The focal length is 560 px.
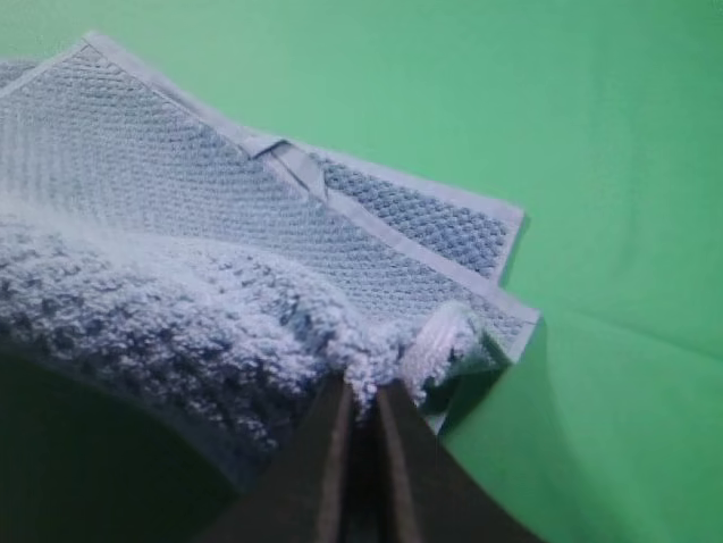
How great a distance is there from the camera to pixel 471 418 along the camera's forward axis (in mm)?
354

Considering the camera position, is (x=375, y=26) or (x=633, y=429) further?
(x=375, y=26)

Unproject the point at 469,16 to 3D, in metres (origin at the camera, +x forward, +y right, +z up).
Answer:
(0.460, 0.089, 0.211)

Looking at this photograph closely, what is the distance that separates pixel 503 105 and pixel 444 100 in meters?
0.045

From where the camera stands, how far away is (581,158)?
41.0 centimetres

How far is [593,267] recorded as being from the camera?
0.382m

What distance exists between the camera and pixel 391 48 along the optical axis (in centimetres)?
45.4

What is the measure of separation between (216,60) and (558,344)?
34.5 cm

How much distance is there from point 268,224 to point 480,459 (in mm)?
202

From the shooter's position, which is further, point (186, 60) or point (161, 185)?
point (186, 60)

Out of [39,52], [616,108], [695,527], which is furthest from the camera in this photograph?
[39,52]

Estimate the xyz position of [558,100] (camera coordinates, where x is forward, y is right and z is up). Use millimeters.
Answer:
(428, 151, 131)

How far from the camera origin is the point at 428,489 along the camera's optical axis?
0.255ft

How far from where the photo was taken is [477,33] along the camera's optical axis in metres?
0.454

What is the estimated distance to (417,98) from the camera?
1.432ft

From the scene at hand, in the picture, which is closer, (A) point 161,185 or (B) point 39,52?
(A) point 161,185

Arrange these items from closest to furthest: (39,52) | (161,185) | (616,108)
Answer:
1. (161,185)
2. (616,108)
3. (39,52)

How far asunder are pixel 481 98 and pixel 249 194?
195 millimetres

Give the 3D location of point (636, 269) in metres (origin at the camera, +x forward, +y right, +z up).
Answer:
(0.380, 0.185, 0.001)

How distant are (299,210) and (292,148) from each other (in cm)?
5.0

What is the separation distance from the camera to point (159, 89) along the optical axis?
41.7 cm

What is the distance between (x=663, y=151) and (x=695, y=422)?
19.0cm

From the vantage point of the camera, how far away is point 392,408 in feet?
0.332
